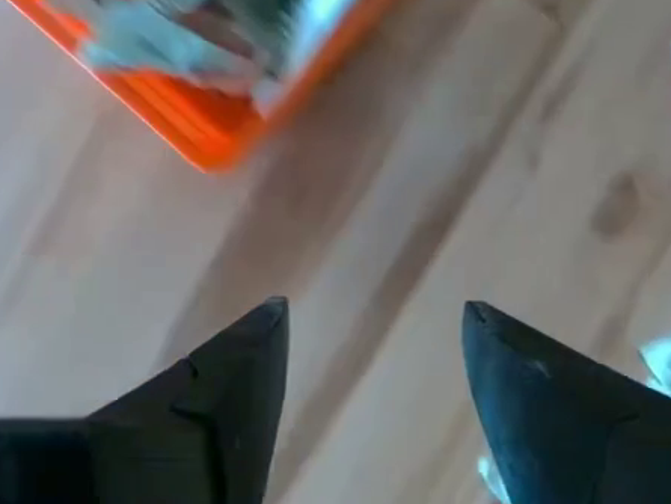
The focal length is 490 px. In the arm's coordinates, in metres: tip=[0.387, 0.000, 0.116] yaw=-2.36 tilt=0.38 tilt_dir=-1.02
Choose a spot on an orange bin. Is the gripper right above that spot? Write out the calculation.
Orange bin: pixel (219, 124)
Where the gripper would land: (339, 288)
Gap right in the picture: about -0.053 m
Gap up in the picture: about 0.073 m
Picture right, in the arm's axes = (cos(yaw), sin(yaw)) = (cos(-2.36), sin(-2.36)) = (-0.710, -0.704)
Picture up, in the arm's axes = (-sin(yaw), cos(yaw)) = (0.704, -0.710)
Move = gap right * picture right + gap up * picture up = -0.053 * (-0.710, -0.704) + 0.073 * (0.704, -0.710) = (0.089, -0.015) m
New position = tip + move = (0.387, 0.000) + (0.089, -0.015) = (0.476, -0.015) m
Distance to move = sqrt(0.089^2 + (-0.015)^2) = 0.090 m
Lined up (within 0.02 m)? 0.090 >= 0.02, so no
